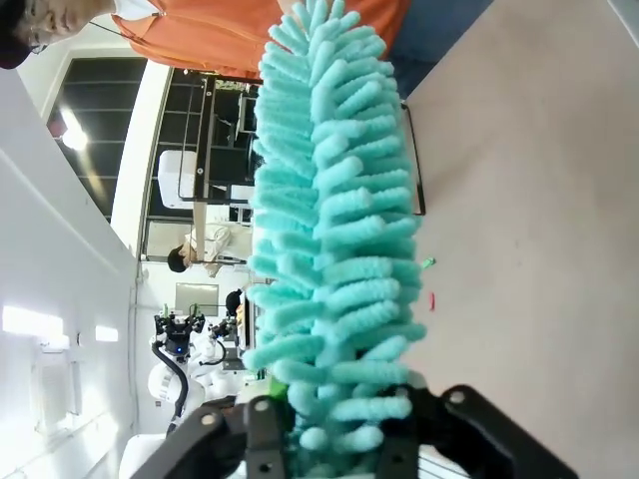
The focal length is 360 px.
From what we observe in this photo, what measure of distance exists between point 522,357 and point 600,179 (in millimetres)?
205

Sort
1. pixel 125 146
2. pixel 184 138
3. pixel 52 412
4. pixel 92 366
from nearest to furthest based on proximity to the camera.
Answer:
pixel 52 412 → pixel 92 366 → pixel 125 146 → pixel 184 138

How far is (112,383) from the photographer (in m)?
3.889

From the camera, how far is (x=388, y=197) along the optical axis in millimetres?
127

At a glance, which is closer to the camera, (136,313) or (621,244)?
(621,244)

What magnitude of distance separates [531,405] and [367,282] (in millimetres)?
328

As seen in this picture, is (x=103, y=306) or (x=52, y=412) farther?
(x=103, y=306)

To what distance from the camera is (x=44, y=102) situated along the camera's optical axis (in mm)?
3677

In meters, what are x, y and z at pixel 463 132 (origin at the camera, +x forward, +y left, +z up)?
(0.450, -0.197, 0.157)

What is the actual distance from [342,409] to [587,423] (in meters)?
0.301

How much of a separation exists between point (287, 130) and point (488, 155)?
0.352 m

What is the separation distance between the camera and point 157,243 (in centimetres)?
545.4

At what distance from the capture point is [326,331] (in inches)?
4.77

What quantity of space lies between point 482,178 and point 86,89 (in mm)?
6386

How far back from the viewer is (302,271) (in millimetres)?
125

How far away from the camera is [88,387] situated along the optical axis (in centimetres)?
312.5

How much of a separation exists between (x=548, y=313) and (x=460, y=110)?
0.980 ft

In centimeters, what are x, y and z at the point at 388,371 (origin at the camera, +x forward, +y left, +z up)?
(11.5, -2.3, -4.2)

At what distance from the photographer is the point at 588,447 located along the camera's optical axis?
0.232 metres

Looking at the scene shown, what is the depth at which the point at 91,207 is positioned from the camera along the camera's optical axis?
3.386 metres

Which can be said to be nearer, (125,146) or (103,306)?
(103,306)

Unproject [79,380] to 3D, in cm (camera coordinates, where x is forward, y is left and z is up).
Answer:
(290.5, 244.8, -136.4)

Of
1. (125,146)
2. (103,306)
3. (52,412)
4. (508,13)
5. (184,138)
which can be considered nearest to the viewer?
(508,13)
